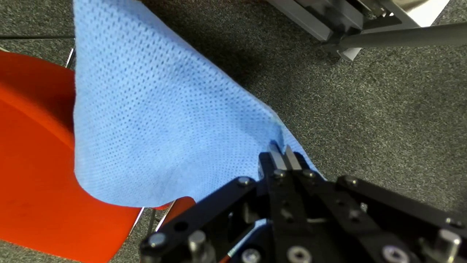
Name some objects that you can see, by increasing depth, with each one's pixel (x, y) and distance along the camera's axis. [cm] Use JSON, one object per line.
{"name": "red plastic chair", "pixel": [43, 207], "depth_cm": 58.9}
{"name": "grey metal frame", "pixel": [343, 30], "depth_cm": 92.5}

